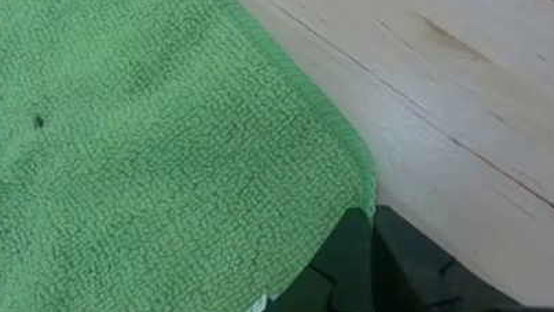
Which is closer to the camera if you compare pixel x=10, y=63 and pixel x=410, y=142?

Pixel x=410, y=142 sits closer.

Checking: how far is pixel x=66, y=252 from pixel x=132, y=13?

Best guess: 7.4 centimeters.

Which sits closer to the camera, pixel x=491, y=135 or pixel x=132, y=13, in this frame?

Closer: pixel x=491, y=135

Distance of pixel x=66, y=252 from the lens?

13.0 centimeters or so.

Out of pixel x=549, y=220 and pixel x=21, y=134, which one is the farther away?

Looks like pixel x=21, y=134.

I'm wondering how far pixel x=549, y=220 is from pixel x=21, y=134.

I get 14.8 centimeters.

